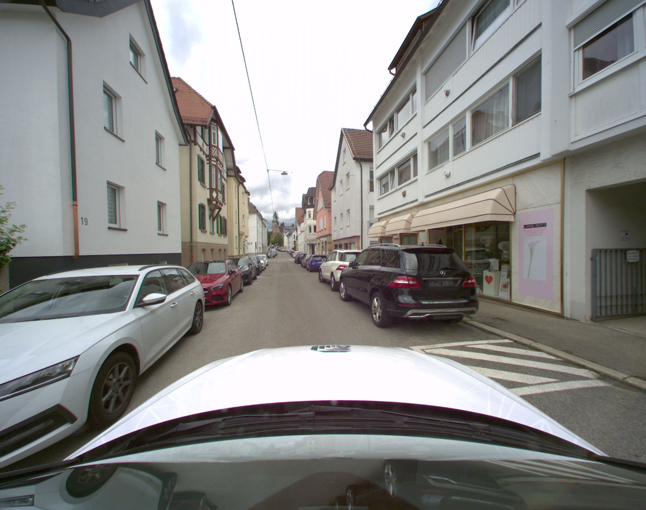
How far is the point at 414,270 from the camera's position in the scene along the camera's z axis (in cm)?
440

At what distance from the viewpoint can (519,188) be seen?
602cm

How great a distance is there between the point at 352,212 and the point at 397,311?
1669 cm

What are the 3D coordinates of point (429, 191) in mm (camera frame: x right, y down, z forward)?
(4023, -2409, 9516)

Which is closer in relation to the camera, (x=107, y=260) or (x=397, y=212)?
(x=107, y=260)

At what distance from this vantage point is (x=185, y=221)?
51.2 feet

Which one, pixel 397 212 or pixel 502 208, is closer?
pixel 502 208

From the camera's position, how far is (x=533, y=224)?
5662 mm

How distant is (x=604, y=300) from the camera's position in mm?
5001

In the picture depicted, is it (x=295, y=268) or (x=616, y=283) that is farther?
(x=295, y=268)

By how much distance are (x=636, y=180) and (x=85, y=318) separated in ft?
27.2

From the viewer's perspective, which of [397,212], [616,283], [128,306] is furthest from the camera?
[397,212]

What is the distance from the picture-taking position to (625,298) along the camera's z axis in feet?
16.8

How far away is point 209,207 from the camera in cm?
1874

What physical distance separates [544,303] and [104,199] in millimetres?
12143

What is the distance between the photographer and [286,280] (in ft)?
46.2

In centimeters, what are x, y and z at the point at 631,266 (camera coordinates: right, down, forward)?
(641, 27, 509)

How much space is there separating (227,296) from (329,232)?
79.8ft

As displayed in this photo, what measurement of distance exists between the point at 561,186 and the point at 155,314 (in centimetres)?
774

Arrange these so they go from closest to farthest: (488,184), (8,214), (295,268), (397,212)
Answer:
(8,214), (488,184), (397,212), (295,268)

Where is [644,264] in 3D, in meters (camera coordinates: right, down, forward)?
(6.84, 0.23, 5.22)

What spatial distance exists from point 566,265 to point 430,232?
4.92 metres

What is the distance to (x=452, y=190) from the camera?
8.13 m
